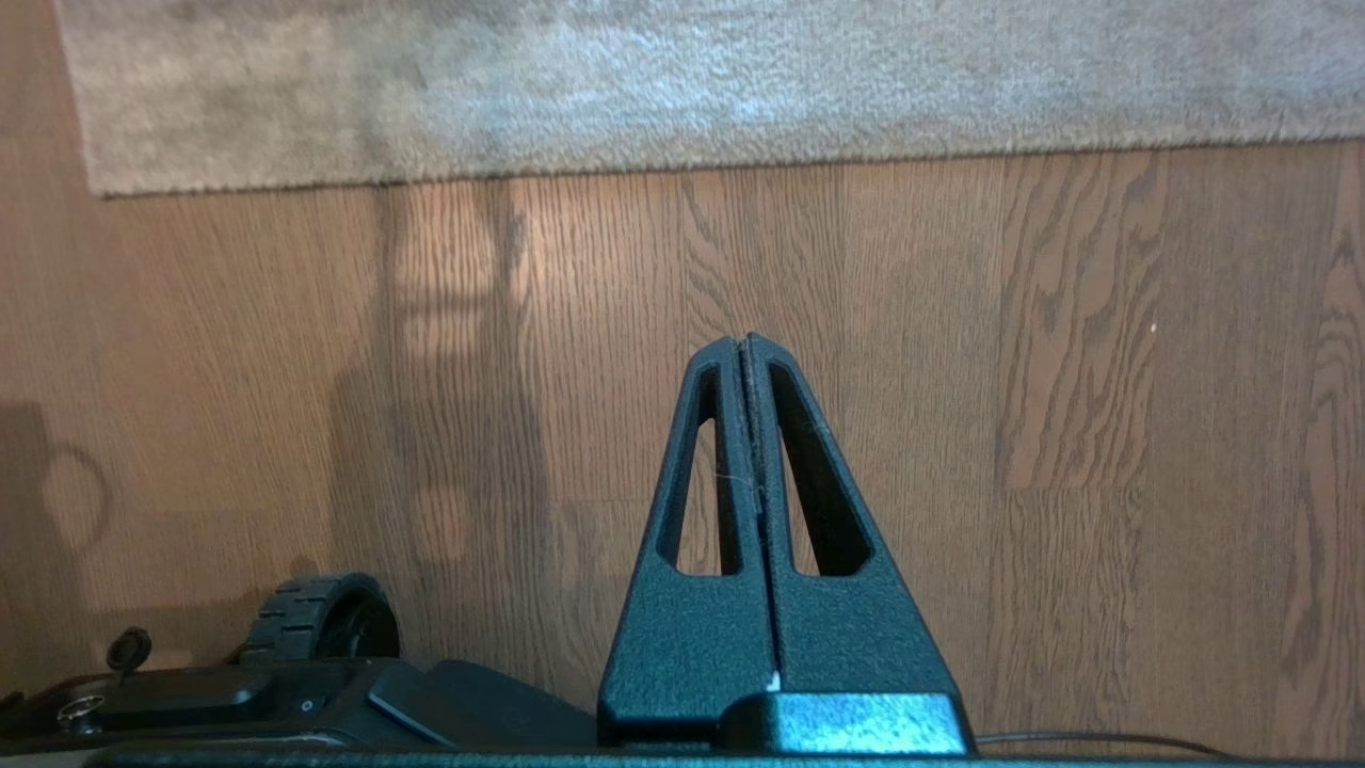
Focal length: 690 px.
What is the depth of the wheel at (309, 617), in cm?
50.9
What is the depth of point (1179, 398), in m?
0.554
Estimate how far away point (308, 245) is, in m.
0.560
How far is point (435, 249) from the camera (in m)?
0.557
